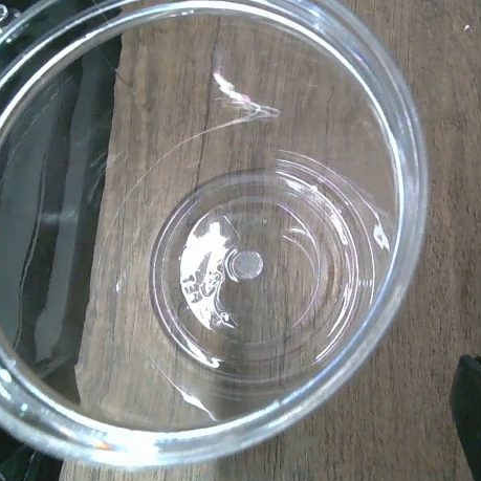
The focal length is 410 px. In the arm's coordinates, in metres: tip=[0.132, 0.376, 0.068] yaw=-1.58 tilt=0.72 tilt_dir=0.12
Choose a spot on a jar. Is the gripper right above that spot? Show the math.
Jar: pixel (175, 245)
Spot straight below the gripper: (279, 370)
Error right in the image ≈ -0.041 m
Error up in the image ≈ 0.048 m
Image right, in the arm's axes = (cos(yaw), sin(yaw)) = (cos(-1.58), sin(-1.58)) = (-0.009, -1.000)
Image up, in the arm's axes = (-sin(yaw), cos(yaw)) = (1.000, -0.009)
Move = error right * image right + error up * image up = -0.041 * (-0.009, -1.000) + 0.048 * (1.000, -0.009) = (0.048, 0.041) m
New position = tip + move = (0.132, 0.376) + (0.048, 0.041) = (0.180, 0.417) m
Distance to move = sqrt(0.048^2 + 0.041^2) = 0.063 m
Lined up (within 0.02 m)? 0.063 >= 0.02, so no
